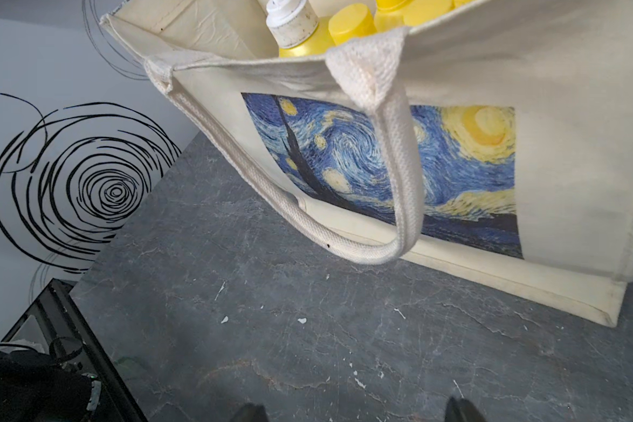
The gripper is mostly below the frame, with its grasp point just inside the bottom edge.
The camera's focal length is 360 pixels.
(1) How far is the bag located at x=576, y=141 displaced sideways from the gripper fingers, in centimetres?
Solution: 10.1 cm to the right or so.
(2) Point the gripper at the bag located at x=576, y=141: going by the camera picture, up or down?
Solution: Go up.
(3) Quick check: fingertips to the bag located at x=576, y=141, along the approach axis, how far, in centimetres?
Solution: Still 10.2 cm.
